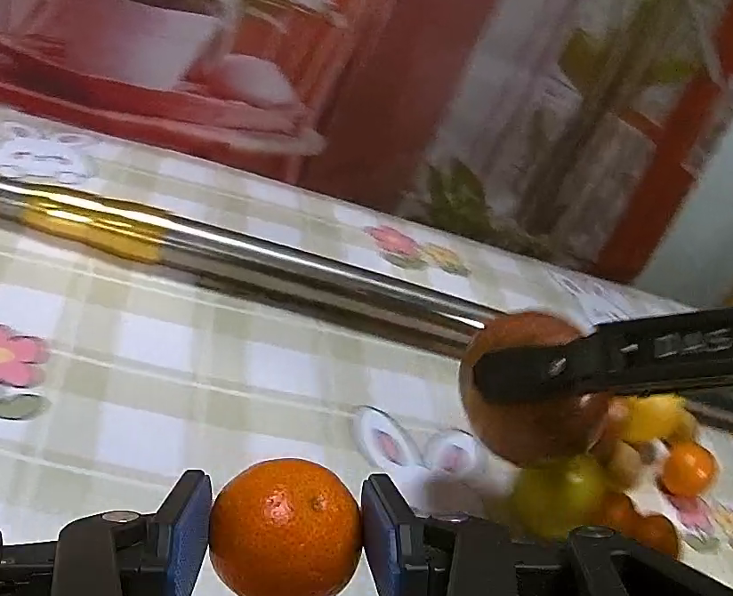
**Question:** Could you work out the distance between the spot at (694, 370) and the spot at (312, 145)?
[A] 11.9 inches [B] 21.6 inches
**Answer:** B

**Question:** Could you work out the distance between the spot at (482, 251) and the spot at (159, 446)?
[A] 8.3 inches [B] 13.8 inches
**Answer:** B

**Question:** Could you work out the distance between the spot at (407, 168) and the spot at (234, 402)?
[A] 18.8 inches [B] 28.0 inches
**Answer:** A

